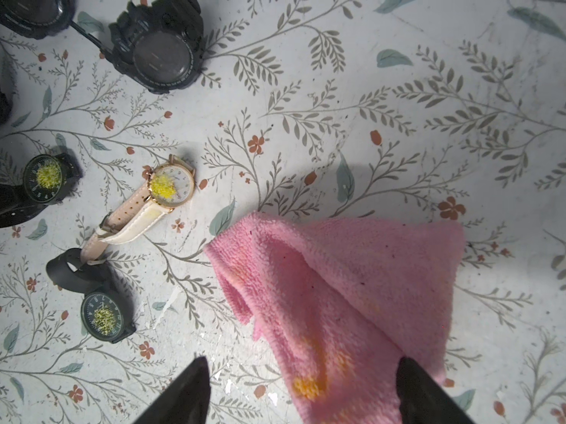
How much approach distance remains between the fingertips and the dark watch located at (x=105, y=307), in centimeters? No need to be exact. Digits only.
=> 9
Guess how far the cream watch located at (x=169, y=188) is from the lens. Use centimeters. No need to be exact. Digits only.
=> 19
The dark watch located at (x=105, y=307): left or right of the hand?
=> left
The pink cloth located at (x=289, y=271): offset from the fingertips, in the hand frame, in centimeters? No need to be exact.
=> 1 to the left / 1 up / 4 forward
You're looking through the wrist camera. How would you move to aim straight at the cream watch located at (x=169, y=188), in centimeters? No need to be exact.
=> 10 to the left / 3 up
